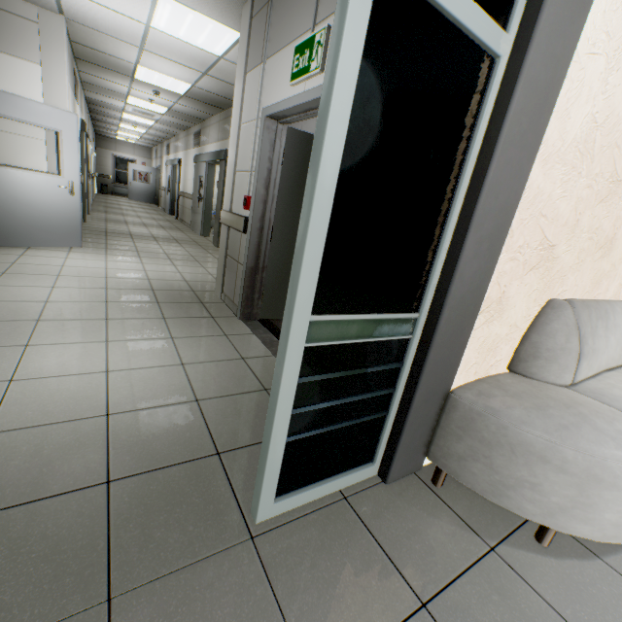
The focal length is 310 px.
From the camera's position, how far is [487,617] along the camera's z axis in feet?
3.88

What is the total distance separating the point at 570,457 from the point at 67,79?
7169 millimetres

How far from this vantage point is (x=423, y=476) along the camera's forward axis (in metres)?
1.81

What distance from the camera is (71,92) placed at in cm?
558

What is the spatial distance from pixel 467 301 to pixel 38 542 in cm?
199

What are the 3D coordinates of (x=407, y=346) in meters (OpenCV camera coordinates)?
(0.47, 0.17, 1.52)

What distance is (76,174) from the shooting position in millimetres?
4953

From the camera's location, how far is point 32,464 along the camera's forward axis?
56.2 inches

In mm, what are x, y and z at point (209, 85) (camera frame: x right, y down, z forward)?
(-1991, -4430, 6098)

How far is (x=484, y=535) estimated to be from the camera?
1514mm

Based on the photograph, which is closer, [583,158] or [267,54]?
[583,158]

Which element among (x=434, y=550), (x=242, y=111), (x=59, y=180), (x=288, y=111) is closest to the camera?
(x=434, y=550)

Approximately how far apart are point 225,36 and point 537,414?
5.36 metres

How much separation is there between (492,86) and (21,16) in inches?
254

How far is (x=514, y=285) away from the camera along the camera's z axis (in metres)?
1.72

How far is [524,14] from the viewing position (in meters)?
1.12

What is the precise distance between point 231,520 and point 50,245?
18.4ft

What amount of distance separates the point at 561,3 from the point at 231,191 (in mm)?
3260

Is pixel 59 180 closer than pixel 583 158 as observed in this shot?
No

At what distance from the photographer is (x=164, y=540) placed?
4.02 ft

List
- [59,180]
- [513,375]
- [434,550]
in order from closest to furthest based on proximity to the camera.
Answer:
[434,550] → [513,375] → [59,180]

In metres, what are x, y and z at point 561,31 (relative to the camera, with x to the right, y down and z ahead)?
(0.93, -1.04, 1.15)

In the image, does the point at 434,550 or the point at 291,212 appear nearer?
the point at 434,550
